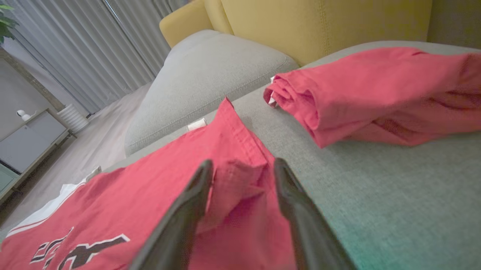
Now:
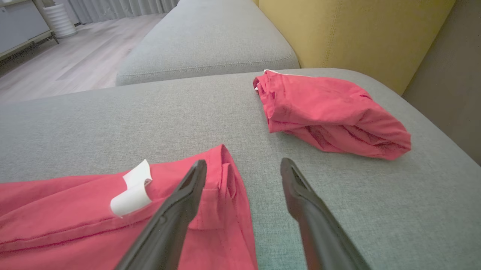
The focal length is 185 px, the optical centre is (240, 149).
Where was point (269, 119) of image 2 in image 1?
[313, 130]
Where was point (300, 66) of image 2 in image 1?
[301, 65]
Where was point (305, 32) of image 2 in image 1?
[292, 30]
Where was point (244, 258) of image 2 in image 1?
out of view
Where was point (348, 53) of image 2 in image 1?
[349, 29]
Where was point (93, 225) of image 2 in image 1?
out of view
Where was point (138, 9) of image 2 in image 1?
[134, 84]
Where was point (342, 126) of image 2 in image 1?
[429, 100]
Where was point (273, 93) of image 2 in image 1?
[304, 92]
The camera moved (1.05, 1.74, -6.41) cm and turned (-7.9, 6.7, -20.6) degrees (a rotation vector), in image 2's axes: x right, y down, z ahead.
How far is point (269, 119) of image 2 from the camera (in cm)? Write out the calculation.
Match in image 1: (313, 130)
Lens distortion: small
With the camera's turn undone = (313, 130) rotated by (7.9, -6.7, 20.6) degrees = (297, 128)
Shift in x = 297 − 269 = 28 px
Pixels from centre = 297 − 240 = 57 px
Depth = (focal length × move right − pixels from centre × move ahead) / shift = (185 × 1.05 − 57 × (-6.41)) / 28 = (194.25 − (-365.37)) / 28 = 559.62 / 28 = 20.0 cm
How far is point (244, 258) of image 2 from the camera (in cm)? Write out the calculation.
Match in image 1: out of view, so can't triangulate
Estimated depth ≈ 13.2 cm
